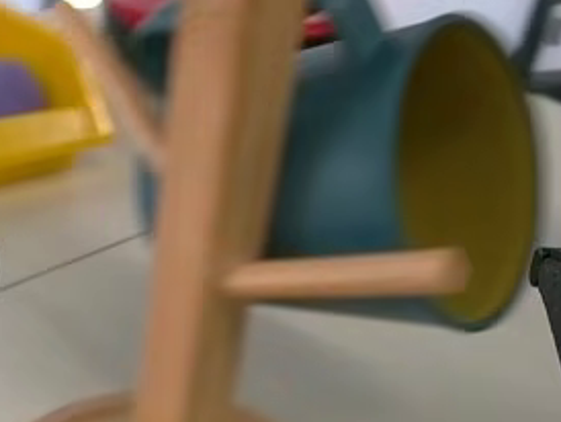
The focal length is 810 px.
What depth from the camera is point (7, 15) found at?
1.764ft

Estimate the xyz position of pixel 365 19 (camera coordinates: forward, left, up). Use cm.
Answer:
(21.2, -2.2, 5.0)

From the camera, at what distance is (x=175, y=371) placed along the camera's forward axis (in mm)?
217

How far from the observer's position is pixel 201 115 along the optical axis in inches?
7.42

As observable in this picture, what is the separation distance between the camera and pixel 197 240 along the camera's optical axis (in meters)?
0.200

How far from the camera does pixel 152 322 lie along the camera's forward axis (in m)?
0.217

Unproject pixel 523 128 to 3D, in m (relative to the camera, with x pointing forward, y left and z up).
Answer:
(0.247, -0.071, 0.025)

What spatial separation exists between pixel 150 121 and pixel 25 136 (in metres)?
0.273

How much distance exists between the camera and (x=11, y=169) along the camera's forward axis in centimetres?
46.1

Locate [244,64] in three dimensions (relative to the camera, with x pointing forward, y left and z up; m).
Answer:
(0.182, 0.008, 0.033)

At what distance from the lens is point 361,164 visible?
209 millimetres

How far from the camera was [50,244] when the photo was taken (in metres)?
0.416

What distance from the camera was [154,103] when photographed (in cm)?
21.6
